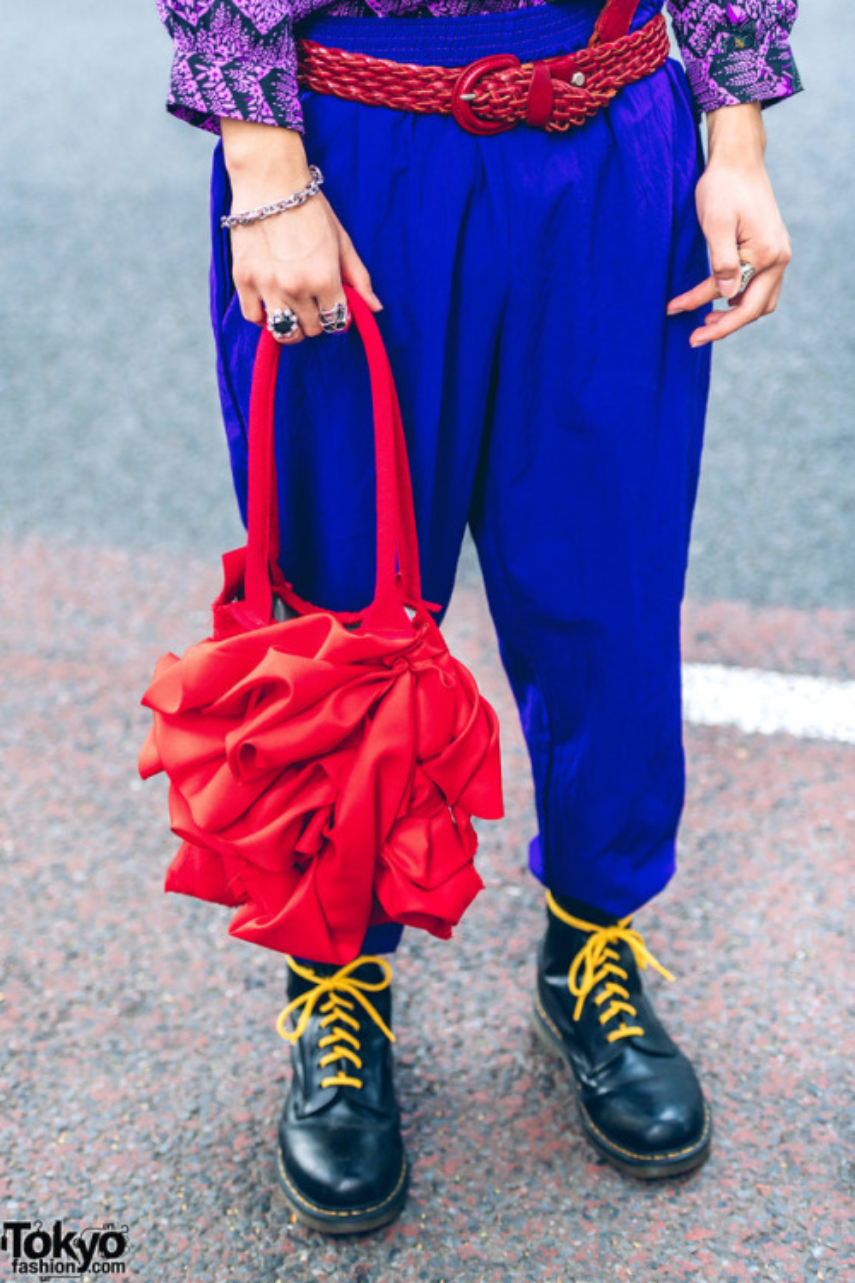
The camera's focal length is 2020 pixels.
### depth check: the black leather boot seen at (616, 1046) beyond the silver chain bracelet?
Yes.

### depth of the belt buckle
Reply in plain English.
Roughly 1.49 m.

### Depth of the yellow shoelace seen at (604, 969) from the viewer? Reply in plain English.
The depth is 1.90 m.

